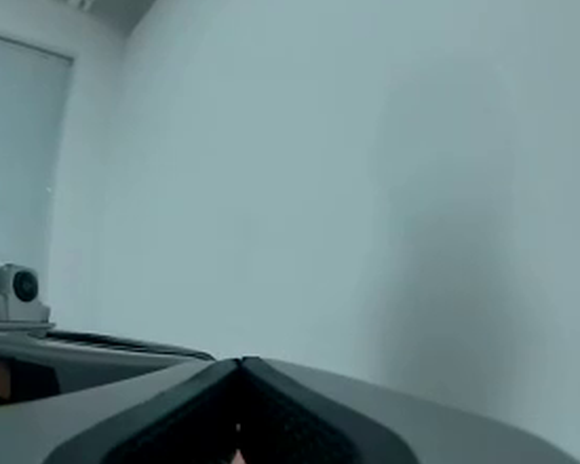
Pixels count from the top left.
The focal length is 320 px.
Q1. Which is nearer in depth, the spot at [180, 155] or the spot at [72, 43]?
A1. The spot at [180, 155].

Q2. distance camera the spot at [401, 300]
Report lengths in cm.
A2. About 56 cm.

Q3. Which is closer to where the photo was taken from, the spot at [140, 26] or the spot at [469, 180]?
A3. The spot at [469, 180].

Q4. Tell me if the spot at [129, 133] is beyond 73 cm from the camera. Reply YES or NO.
A4. YES.

